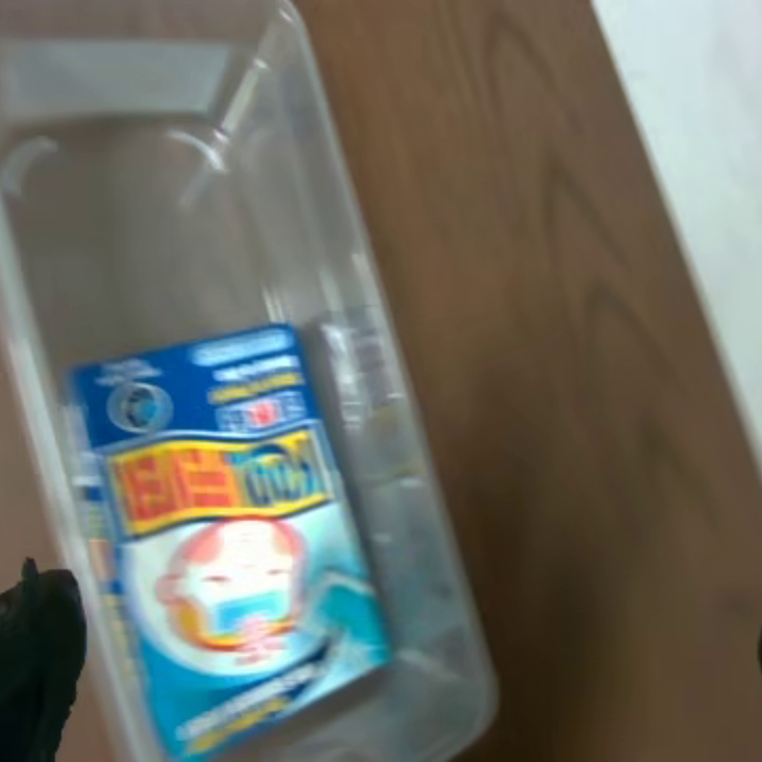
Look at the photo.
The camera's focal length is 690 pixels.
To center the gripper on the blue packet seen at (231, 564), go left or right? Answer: Left.
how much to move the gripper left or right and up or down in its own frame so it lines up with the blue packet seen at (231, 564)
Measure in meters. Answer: You'd move 0.084 m to the left and 0.126 m down.
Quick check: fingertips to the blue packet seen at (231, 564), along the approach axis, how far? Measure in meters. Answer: 0.166 m more.
